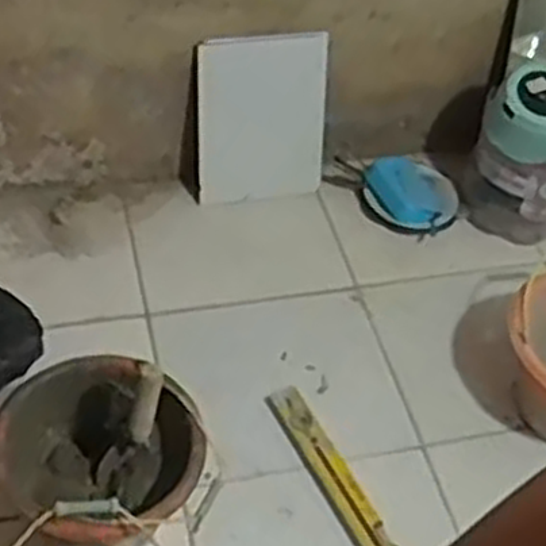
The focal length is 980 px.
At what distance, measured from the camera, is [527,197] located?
1.968 meters

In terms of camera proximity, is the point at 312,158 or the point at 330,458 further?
the point at 312,158

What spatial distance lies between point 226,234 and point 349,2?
1.775ft

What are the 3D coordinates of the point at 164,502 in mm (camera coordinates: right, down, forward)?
(-148, 307, 1378)

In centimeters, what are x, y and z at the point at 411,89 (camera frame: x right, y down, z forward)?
(31.1, -41.0, 216.4)

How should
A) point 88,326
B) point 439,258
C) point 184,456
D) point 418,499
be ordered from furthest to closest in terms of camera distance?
point 439,258 > point 88,326 > point 418,499 > point 184,456

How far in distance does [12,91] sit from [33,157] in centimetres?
16.8

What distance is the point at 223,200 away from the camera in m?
2.088

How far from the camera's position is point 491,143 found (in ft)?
6.405

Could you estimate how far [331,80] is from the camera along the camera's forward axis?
2084mm

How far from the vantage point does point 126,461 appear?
1.476 meters

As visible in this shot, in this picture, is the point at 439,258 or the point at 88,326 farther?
the point at 439,258

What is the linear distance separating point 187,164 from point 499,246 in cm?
67.2

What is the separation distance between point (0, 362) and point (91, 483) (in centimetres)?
29.3

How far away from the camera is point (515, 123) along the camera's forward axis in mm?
1909

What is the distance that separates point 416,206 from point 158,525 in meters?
1.009

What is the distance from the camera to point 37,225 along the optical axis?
1998mm

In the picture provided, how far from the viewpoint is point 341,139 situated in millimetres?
2171

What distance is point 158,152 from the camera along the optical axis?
2.037m

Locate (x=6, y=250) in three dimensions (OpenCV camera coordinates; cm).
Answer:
(-52.5, -4.5, 192.5)

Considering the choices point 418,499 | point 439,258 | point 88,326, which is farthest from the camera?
point 439,258

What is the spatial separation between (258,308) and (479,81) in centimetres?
75.4

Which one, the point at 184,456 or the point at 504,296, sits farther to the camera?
the point at 504,296
